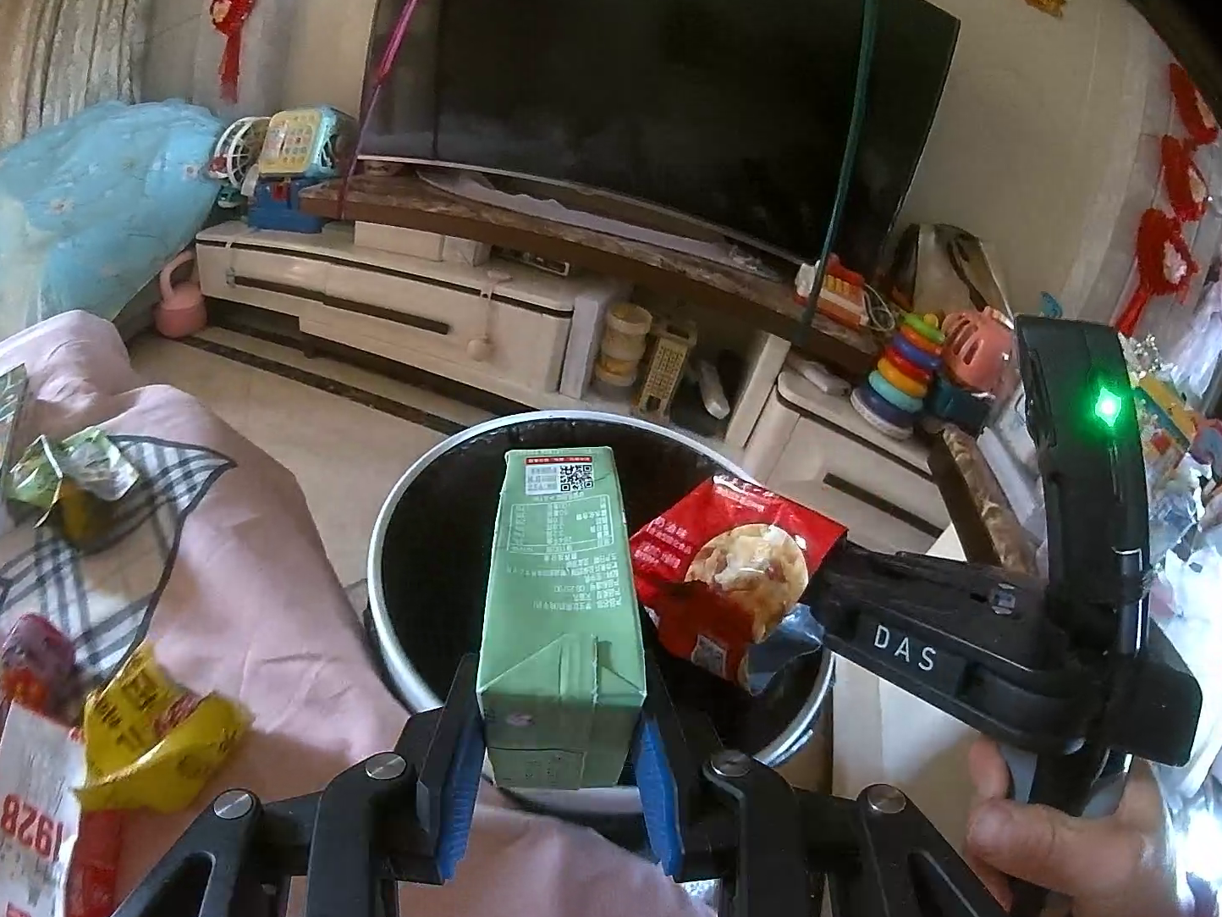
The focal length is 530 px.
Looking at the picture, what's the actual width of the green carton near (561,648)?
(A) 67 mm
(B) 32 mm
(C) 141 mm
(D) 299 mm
B
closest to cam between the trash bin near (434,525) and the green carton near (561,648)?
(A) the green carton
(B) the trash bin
A
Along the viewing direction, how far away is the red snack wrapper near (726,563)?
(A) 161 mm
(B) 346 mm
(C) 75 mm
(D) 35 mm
A
